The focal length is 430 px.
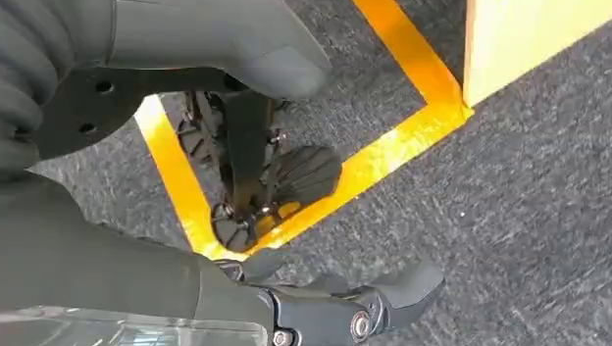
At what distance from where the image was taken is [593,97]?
2.074 ft

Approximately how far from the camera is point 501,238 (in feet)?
2.04

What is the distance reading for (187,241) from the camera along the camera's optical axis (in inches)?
30.48

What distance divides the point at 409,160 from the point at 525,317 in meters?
0.29

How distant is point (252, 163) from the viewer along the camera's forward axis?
520mm

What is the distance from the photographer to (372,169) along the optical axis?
708mm

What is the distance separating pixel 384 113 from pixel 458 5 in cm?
24.0

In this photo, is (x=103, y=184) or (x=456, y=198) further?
(x=103, y=184)

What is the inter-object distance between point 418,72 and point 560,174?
0.28m

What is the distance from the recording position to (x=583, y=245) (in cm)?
58.7

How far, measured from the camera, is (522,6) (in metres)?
0.48

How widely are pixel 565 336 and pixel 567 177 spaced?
22.7 centimetres

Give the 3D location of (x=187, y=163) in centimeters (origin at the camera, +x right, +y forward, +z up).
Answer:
(-22.1, 81.4, 1.9)

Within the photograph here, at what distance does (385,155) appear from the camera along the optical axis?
707 mm

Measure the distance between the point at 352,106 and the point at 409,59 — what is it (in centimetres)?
13.1

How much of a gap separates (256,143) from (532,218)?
0.43 meters

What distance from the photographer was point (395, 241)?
26.21 inches

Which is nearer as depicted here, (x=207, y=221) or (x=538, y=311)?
(x=538, y=311)

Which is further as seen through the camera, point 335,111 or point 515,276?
point 335,111

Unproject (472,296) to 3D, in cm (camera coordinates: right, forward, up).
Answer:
(24.5, 61.3, -18.2)

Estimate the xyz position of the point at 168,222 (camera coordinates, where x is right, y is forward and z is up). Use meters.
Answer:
(-0.251, 0.795, -0.091)
